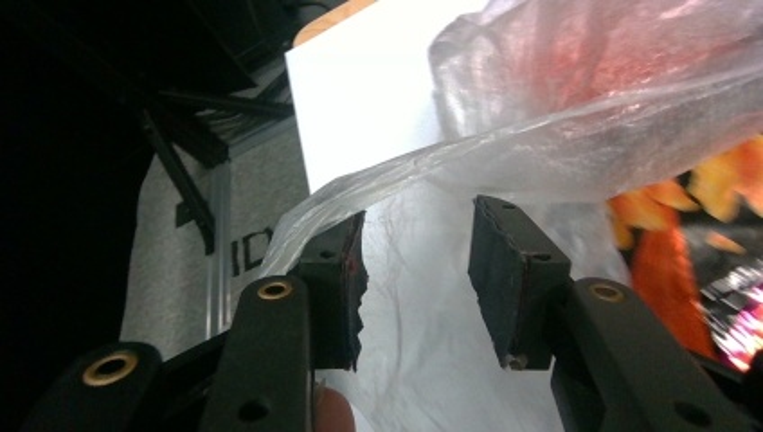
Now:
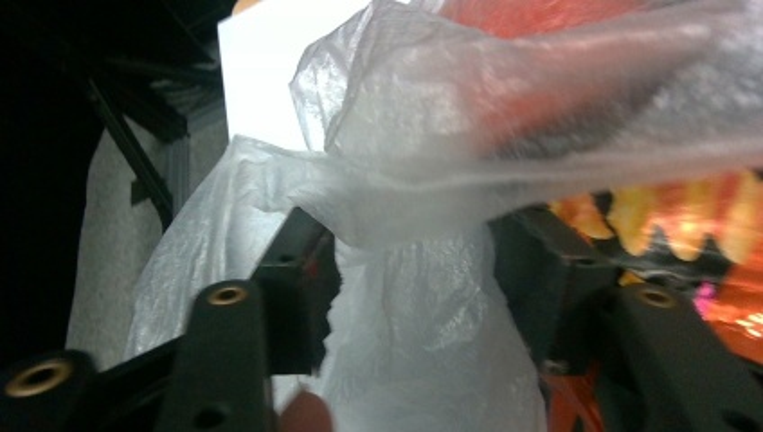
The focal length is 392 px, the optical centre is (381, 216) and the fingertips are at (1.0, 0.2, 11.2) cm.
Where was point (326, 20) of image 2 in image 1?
[389, 44]
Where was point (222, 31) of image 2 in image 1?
[291, 57]
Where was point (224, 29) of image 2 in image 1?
[293, 55]
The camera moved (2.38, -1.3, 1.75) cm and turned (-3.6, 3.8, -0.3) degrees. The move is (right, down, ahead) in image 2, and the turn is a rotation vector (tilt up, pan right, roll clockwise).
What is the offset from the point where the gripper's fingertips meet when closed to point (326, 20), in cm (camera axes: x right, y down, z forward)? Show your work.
Match in image 1: (389, 44)
Lens distortion: small
Without the rotation = (389, 44) rotated by (3.6, -3.8, 0.3) degrees = (364, 14)
Parallax in x = 364 - 326 = 38 px
Pixels from centre = 364 - 381 = -17 px
Depth = (focal length * move right - pixels from centre * move ahead) / parallax = (392 * 2.38 - (-17) * 1.75) / 38 = (932.96 - (-29.75)) / 38 = 962.71 / 38 = 25.3 cm
Right of the camera = (x - centre x) * depth / focal length = (326 - 381) * 25.3 / 392 = -3.5 cm
Down from the camera = (y - centre y) * depth / focal length = (20 - 216) * 25.3 / 392 = -12.7 cm
From the fingertips = (right, down, depth) - fingertips = (-3.5, -12.7, 25.3) - (1.0, 0.2, 11.2) = (-4.5, -12.9, 14.1) cm
Would the fingertips close on that exact spot? no
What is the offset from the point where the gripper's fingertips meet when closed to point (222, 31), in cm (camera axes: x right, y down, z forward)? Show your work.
Match in image 1: (291, 57)
Lens distortion: small
Without the rotation = (291, 57) rotated by (3.6, -3.8, 0.3) degrees = (261, 24)
Parallax in x = 261 - 222 = 39 px
Pixels from centre = 261 - 381 = -120 px
Depth = (focal length * move right - pixels from centre * move ahead) / parallax = (392 * 2.38 - (-120) * 1.75) / 39 = (932.96 - (-210)) / 39 = 1142.96 / 39 = 29.3 cm
Right of the camera ~ -12.0 cm
Down from the camera ~ -13.9 cm
From the fingertips = (right, down, depth) - fingertips = (-12.0, -13.9, 29.3) - (1.0, 0.2, 11.2) = (-13.0, -14.1, 18.1) cm
Would the fingertips close on that exact spot? no
